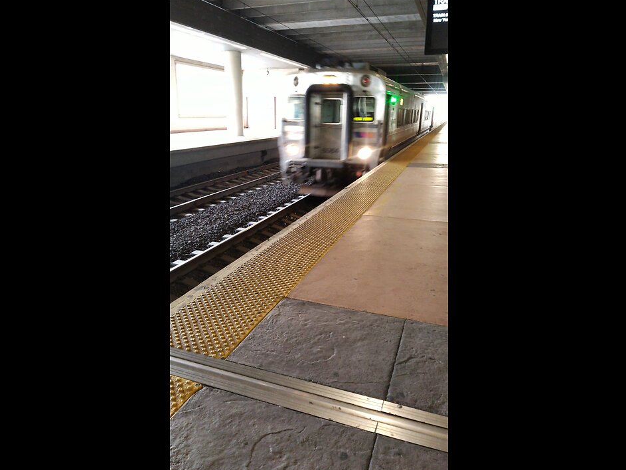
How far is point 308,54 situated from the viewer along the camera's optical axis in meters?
18.9

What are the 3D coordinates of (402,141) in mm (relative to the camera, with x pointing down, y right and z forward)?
(-2861, 2739, 14427)

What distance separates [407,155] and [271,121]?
1158cm

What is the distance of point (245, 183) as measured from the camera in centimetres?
1005

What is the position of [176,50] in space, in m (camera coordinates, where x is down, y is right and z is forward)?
(-6.62, -4.91, 16.87)

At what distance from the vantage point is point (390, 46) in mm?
17834

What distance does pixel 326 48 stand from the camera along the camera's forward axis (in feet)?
61.9

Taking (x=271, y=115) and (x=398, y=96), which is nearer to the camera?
(x=398, y=96)

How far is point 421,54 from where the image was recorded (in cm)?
1943

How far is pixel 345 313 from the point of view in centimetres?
306

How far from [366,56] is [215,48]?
8.06m

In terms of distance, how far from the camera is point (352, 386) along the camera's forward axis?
228 cm

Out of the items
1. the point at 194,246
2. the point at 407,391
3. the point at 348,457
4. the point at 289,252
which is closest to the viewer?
the point at 348,457

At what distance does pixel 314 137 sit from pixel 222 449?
9108 mm

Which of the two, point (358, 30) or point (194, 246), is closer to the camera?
point (194, 246)

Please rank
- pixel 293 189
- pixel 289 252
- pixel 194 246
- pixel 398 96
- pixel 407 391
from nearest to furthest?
pixel 407 391 → pixel 289 252 → pixel 194 246 → pixel 293 189 → pixel 398 96

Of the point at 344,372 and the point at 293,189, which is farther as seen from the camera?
the point at 293,189

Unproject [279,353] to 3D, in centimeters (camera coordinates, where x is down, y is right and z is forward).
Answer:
(65, -18, 257)

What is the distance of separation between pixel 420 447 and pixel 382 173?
7.66 m

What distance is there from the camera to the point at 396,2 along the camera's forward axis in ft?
37.6

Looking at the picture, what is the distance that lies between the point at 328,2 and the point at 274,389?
37.4 ft

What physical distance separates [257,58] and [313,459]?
58.9 feet

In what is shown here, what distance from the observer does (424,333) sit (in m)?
2.81
